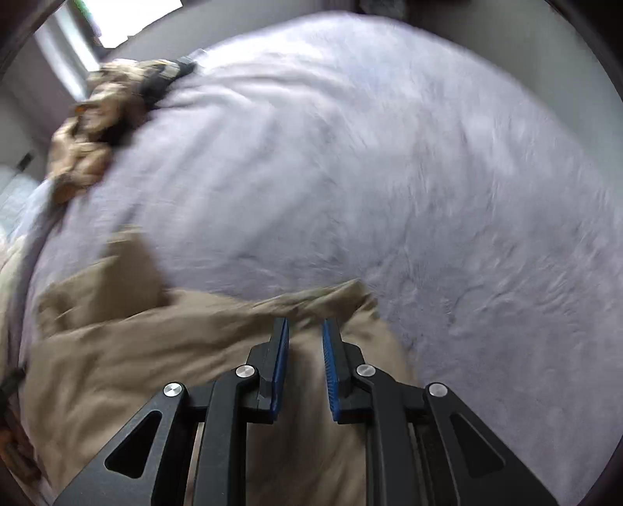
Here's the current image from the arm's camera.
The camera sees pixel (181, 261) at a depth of 21.0 cm.
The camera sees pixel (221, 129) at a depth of 29.4 cm.
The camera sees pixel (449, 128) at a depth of 20.9 cm.
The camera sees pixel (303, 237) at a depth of 19.0 cm.
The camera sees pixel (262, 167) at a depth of 23.5 cm.
